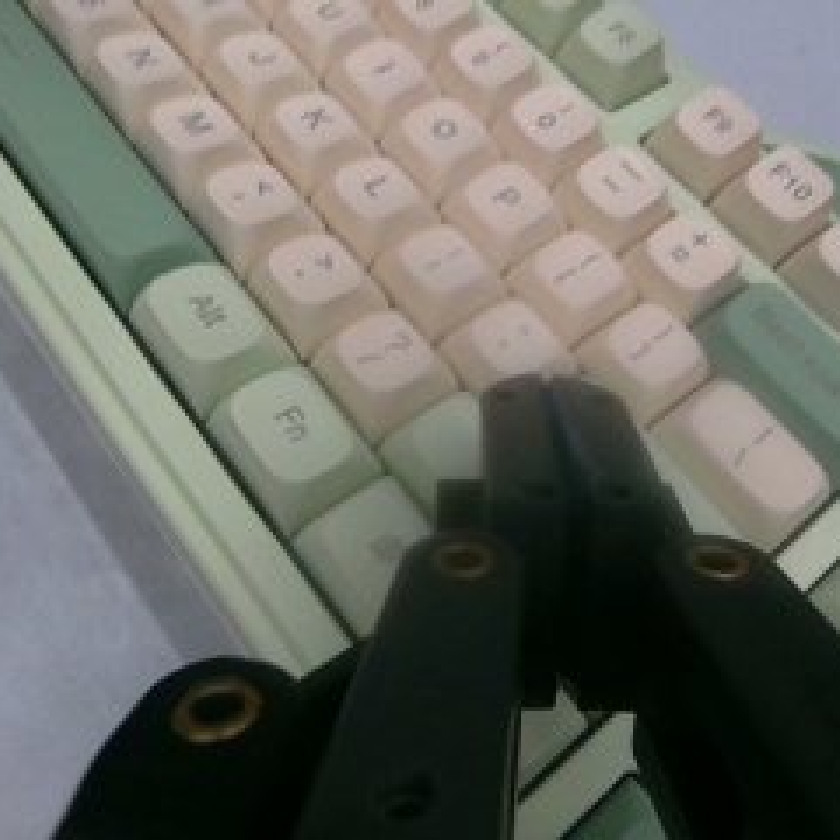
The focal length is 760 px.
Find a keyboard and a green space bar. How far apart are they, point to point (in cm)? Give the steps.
Keyboard: at (327, 211), depth ≈ 13.4 cm
Green space bar: at (124, 225), depth ≈ 12.3 cm
Offset across the image ≈ 3.1 cm
Depth offset = 13.4 - 12.3 = 1.1 cm
Total distance = sqrt(offset across the image^2 + depth offset^2) = sqrt(3.1^2 + 1.1^2) = 3.3 cm
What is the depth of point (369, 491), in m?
0.109
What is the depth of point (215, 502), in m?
0.111
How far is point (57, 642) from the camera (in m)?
0.117
